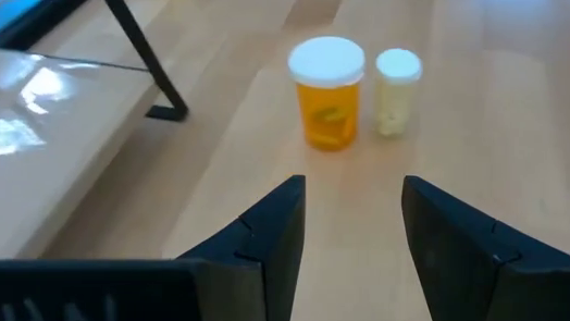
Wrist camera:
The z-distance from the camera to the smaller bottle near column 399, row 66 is 210 millimetres.
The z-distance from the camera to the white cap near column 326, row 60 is 205 millimetres.
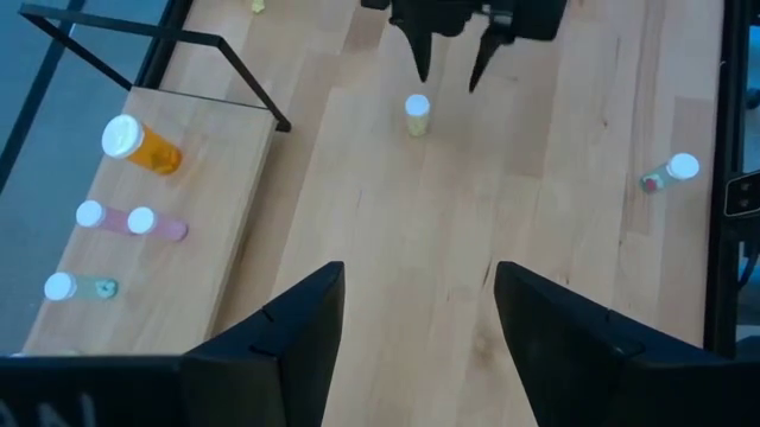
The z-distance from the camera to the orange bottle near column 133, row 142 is 381 millimetres.
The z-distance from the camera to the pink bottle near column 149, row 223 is 372 millimetres.
